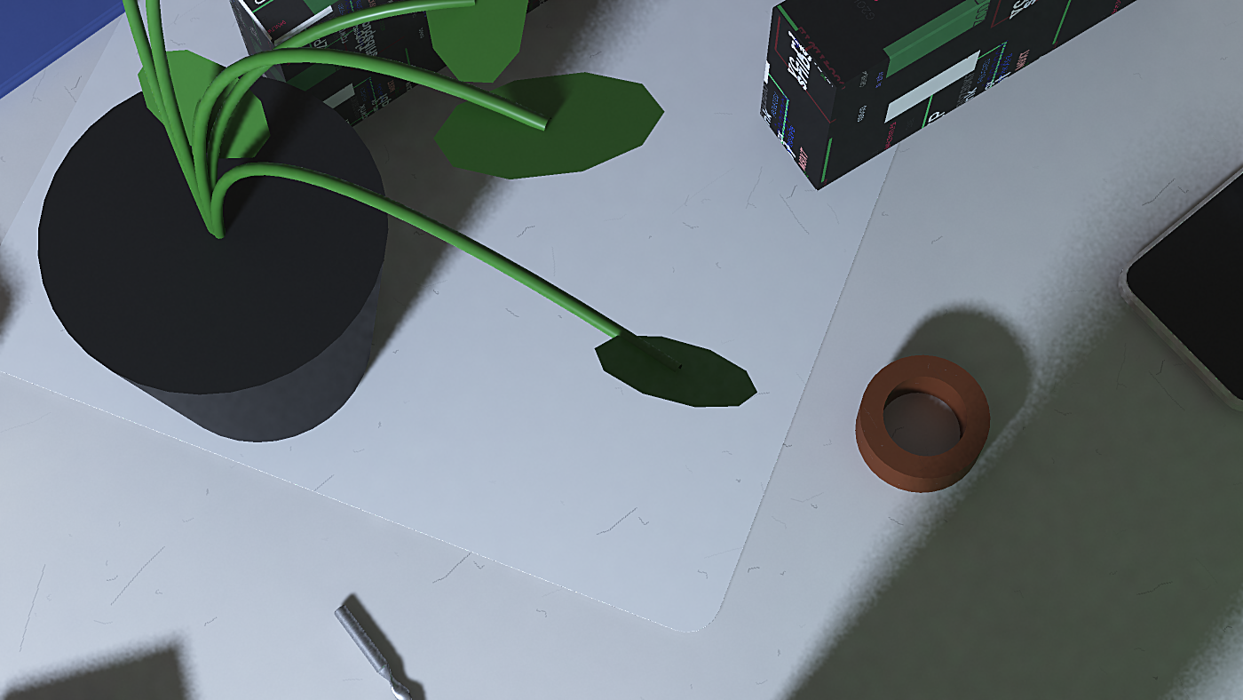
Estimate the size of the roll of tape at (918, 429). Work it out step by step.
True span ≈ 5.3 cm
Edge pixels: (890, 485), (952, 362)
Apparent span = √((952 - 890)² + (485 - 362)²) = 138 px
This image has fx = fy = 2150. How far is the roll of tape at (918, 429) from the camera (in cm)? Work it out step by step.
Depth = focal length × true span / apparent span = 2150 × 5.3 / 138 = 82.6 cm
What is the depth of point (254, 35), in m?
0.82
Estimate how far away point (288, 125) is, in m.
0.76
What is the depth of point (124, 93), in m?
0.89
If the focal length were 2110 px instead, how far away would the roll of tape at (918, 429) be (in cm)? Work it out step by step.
Depth = focal length × true span / apparent span = 2110 × 5.3 / 138 = 81.0 cm
